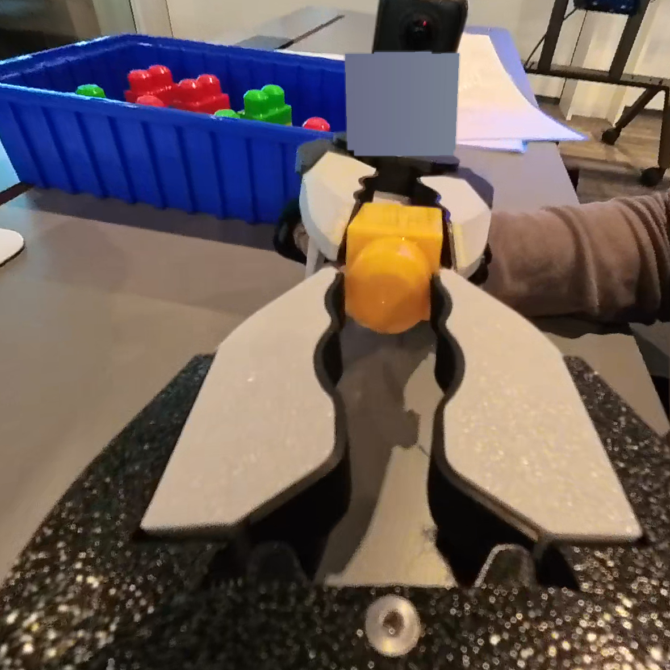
point (x=464, y=484) camera range: 6.9 centimeters
depth at the blue bin at (x=149, y=152): 42.9 centimeters
direct distance point (x=236, y=564)–the blue bin at (x=149, y=152): 44.0 centimeters
point (x=236, y=564) depth value: 6.8 centimeters
point (x=610, y=495) observed depth: 6.5 centimeters
depth offset point (x=556, y=111) relative to point (x=0, y=325): 300.7 centimeters
far object point (x=100, y=234) vs point (x=107, y=371): Point (x=100, y=234)
